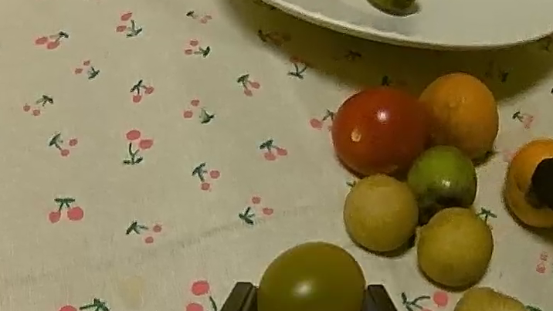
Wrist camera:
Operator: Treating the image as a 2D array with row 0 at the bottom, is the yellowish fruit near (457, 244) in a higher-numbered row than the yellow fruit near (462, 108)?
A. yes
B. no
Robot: B
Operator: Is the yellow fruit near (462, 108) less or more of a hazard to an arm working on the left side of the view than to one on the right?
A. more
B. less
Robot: B
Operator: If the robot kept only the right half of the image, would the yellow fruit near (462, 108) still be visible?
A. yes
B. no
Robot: A
